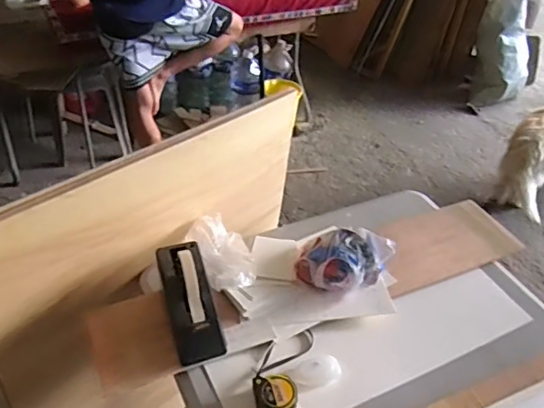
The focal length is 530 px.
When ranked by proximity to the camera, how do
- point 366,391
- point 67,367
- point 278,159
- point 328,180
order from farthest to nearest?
point 328,180
point 278,159
point 67,367
point 366,391

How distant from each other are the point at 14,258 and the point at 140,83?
1407mm

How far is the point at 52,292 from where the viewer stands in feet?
3.015

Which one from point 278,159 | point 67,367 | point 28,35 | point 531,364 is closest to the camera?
point 531,364

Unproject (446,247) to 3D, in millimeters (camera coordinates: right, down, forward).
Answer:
(373, 93, 1131)

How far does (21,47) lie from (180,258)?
1.469 meters

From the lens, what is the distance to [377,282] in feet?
3.366

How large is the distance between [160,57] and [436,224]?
1384mm

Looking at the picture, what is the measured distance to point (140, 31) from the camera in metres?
1.910

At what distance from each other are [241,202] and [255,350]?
389mm

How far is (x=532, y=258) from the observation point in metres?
2.127

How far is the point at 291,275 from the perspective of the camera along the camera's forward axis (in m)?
1.012

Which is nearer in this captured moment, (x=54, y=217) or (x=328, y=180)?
(x=54, y=217)

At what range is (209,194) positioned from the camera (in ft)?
3.570

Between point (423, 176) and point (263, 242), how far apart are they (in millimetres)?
1668

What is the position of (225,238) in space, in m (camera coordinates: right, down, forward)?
(-0.092, 0.069, 1.060)

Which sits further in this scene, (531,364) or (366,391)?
(531,364)

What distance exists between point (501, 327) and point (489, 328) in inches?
0.95

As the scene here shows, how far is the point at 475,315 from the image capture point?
0.998 m

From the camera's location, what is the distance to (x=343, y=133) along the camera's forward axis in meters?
2.842

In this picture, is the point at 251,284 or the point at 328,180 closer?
the point at 251,284

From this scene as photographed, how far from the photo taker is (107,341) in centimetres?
92.3

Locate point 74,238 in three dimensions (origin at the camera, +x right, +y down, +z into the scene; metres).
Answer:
(-0.321, 0.055, 0.878)
